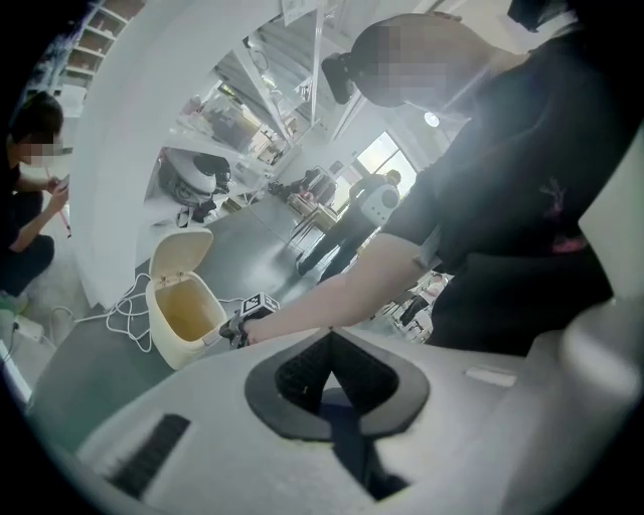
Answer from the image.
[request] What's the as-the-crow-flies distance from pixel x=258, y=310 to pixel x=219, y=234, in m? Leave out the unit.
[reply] 1.320
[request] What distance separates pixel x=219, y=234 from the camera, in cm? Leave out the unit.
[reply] 127.9
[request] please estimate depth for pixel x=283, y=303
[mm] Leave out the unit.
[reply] 1365
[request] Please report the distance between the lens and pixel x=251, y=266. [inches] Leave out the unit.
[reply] 53.9
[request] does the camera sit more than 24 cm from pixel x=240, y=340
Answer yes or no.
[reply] Yes
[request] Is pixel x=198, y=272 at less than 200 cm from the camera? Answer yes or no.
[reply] Yes
